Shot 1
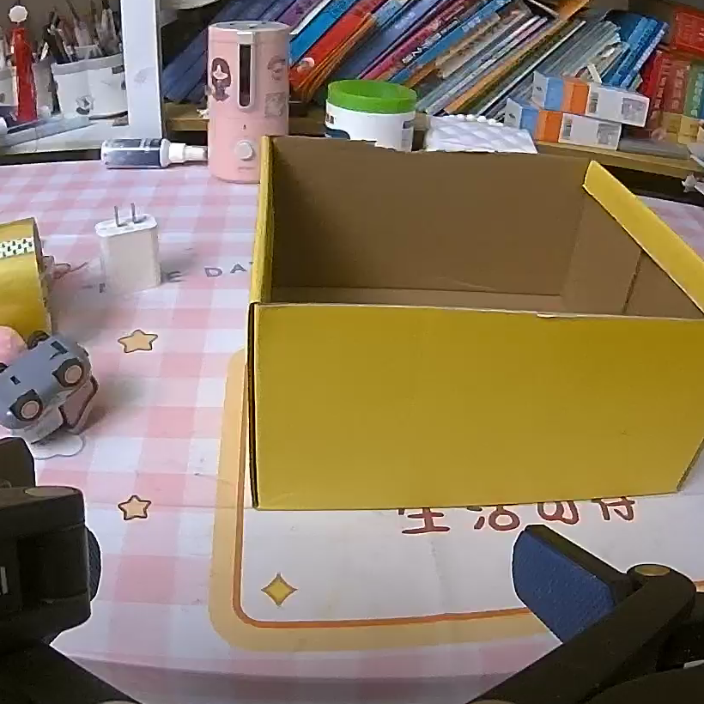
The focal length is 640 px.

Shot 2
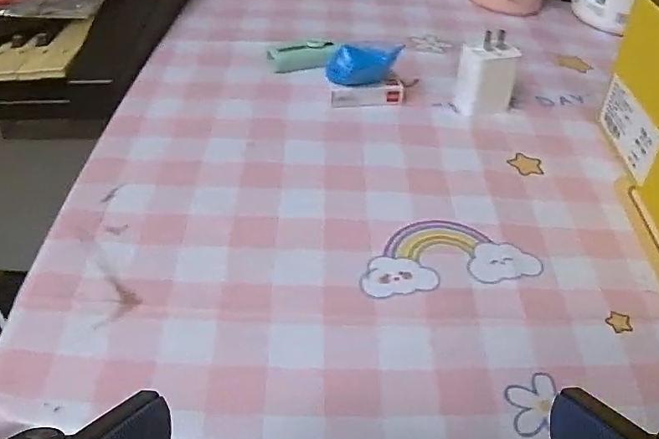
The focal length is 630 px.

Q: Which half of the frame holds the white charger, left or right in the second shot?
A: right
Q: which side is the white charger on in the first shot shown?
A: left
